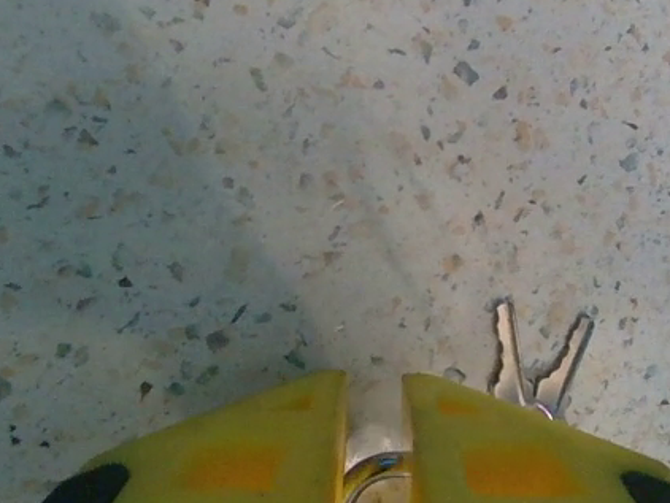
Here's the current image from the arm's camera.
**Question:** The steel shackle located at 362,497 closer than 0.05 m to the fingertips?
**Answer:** Yes.

